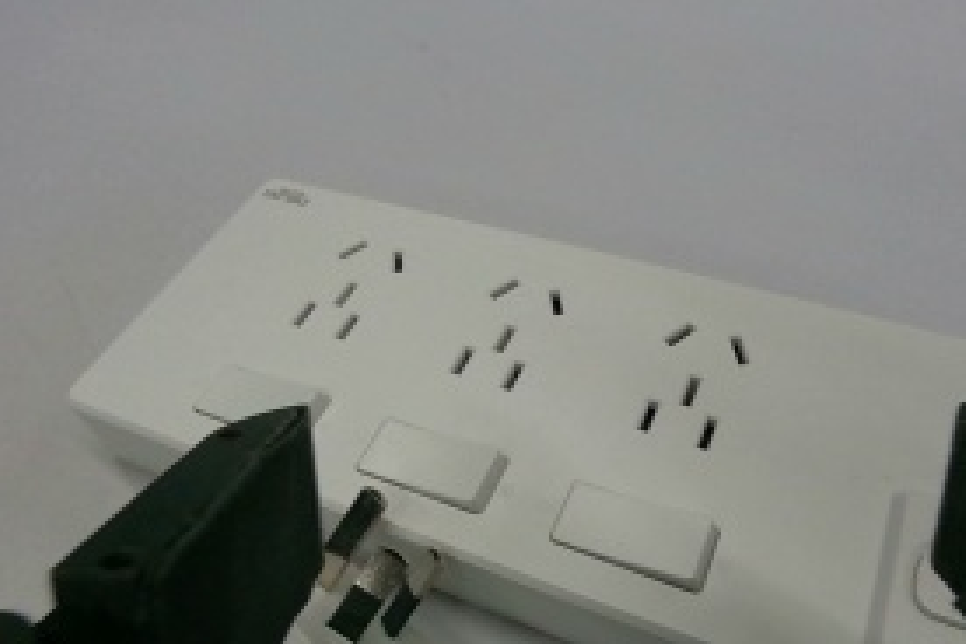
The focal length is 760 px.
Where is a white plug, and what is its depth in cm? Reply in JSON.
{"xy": [365, 617], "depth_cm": 13.2}
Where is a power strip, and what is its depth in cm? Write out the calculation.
Location: (589, 372)
Edge pixels: (552, 632), (684, 275)
Apparent size = sqrt((684 - 552)**2 + (632 - 275)**2) = 381 px
Real size ~ 8.8 cm
Depth = focal length * real size / apparent size = 760 * 8.8 / 381 = 17.6 cm
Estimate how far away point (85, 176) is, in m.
0.274
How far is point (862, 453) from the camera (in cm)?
15.1
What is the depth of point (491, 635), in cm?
16.1
